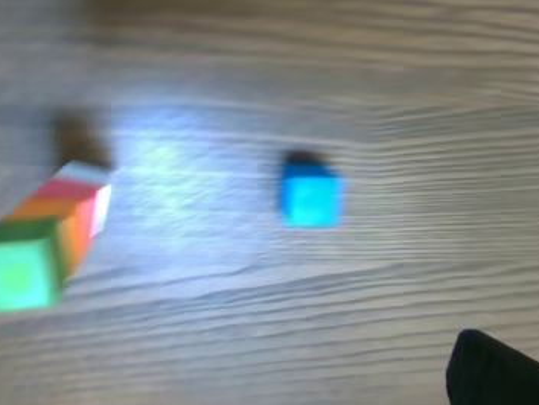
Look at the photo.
Would you say the green cube seen at (17, 255) is left or right of the gripper?
Answer:
left
Q: lateral offset of the blue cube seen at (311, 183) from the end effector's fingertips. I need it in centimetres.
Answer:
4.9 centimetres to the right
tcp to the blue cube seen at (311, 183) along the approach axis, how far
I need it in centimetres.
Answer:
14.9 centimetres
How much farther forward along the gripper's pointing direction is the green cube seen at (17, 255) than the fingertips? I need it in centimetres.
Answer:
6.6 centimetres
